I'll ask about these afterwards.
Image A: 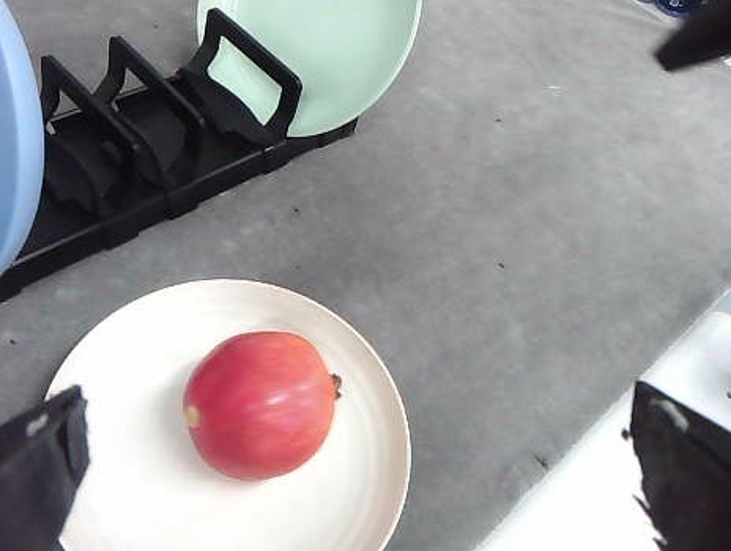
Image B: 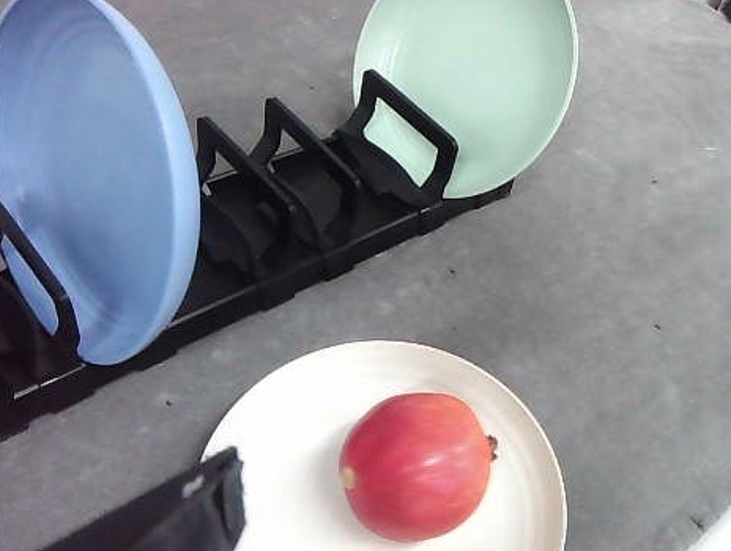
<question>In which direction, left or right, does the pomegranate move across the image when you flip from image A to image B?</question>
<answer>right</answer>
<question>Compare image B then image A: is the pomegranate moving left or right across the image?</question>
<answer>left</answer>
